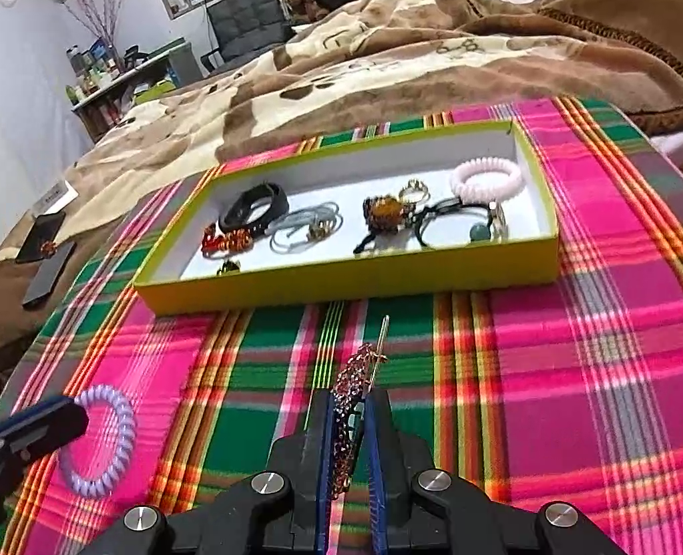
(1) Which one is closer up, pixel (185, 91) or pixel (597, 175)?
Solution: Pixel (597, 175) is closer.
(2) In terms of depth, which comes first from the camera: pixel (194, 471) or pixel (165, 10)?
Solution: Pixel (194, 471) is closer.
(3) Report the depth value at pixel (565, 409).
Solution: That's 151 mm.
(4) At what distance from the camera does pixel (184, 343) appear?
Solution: Approximately 260 mm.
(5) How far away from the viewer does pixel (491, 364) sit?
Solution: 181 mm.
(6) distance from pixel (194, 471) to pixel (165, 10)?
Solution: Around 2919 mm, point to point.
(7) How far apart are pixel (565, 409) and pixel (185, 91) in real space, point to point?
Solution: I'd say 1765 mm.
